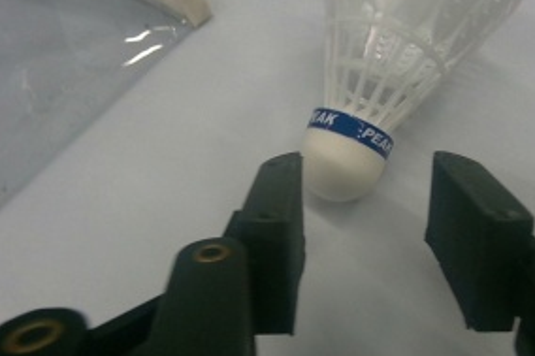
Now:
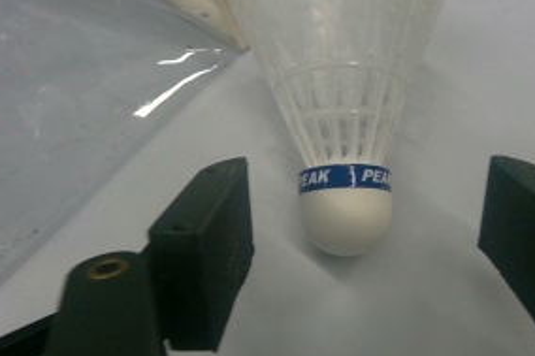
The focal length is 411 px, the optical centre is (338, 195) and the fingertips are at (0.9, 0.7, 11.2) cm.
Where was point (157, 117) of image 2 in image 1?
[116, 87]
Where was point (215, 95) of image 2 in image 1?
[170, 66]
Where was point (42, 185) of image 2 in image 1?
[11, 150]
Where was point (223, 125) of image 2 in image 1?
[175, 92]
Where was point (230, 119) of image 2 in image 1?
[182, 87]
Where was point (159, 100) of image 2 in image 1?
[117, 73]
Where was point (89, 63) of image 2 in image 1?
[56, 43]
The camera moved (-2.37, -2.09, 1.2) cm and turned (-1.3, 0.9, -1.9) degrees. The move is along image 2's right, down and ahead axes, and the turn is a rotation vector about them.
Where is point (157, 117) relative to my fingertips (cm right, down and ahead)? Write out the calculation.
Match in image 1: (116, 87)
Lens distortion: small
With the camera's turn undone = (116, 87) rotated by (1.3, -0.9, 1.9) degrees = (110, 68)
Parallax in y = 68 - 117 = -49 px
Pixels from centre = 68 - 195 = -127 px
Depth = (focal length * move down - pixels from centre * move ahead) / parallax = (411 * (-2.09) - (-127) * 1.2) / (-49) = (-858.99 - (-152.4)) / (-49) = -706.59 / (-49) = 14.4 cm
Right of the camera = (x - centre x) * depth / focal length = (157 - 338) * 14.4 / 411 = -6.3 cm
Down from the camera = (y - centre y) * depth / focal length = (117 - 195) * 14.4 / 411 = -2.7 cm
Offset = (right, down, depth) - fingertips = (-6.3, -2.7, 14.4) - (0.9, 0.7, 11.2) = (-7.2, -3.4, 3.2) cm
Between the fingers? no
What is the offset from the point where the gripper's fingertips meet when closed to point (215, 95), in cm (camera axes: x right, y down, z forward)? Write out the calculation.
Match in image 1: (170, 66)
Lens distortion: small
With the camera's turn undone = (170, 66) rotated by (1.3, -0.9, 1.9) degrees = (166, 49)
Parallax in x = 166 - 215 = -49 px
Pixels from centre = 166 - 338 = -172 px
Depth = (focal length * move right - pixels from centre * move ahead) / parallax = (411 * (-2.37) - (-172) * 1.2) / (-49) = (-974.07 - (-206.4)) / (-49) = -767.67 / (-49) = 15.7 cm
Right of the camera = (x - centre x) * depth / focal length = (215 - 338) * 15.7 / 411 = -4.7 cm
Down from the camera = (y - centre y) * depth / focal length = (95 - 195) * 15.7 / 411 = -3.8 cm
Offset = (right, down, depth) - fingertips = (-4.7, -3.8, 15.7) - (0.9, 0.7, 11.2) = (-5.6, -4.5, 4.5) cm
Between the fingers? no
